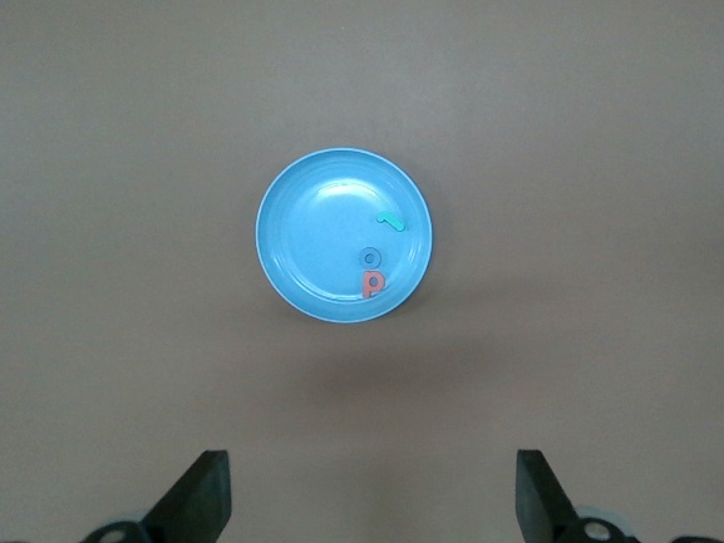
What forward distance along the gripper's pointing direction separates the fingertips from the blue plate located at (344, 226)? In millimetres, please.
About 408 millimeters.
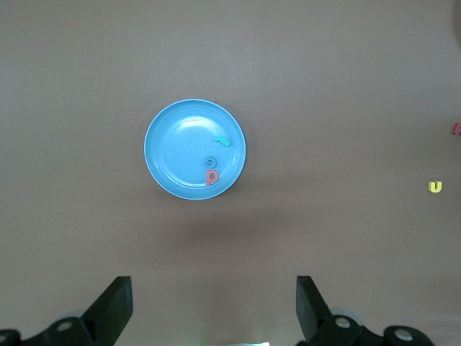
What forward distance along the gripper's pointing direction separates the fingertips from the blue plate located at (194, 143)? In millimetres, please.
About 407 millimeters.
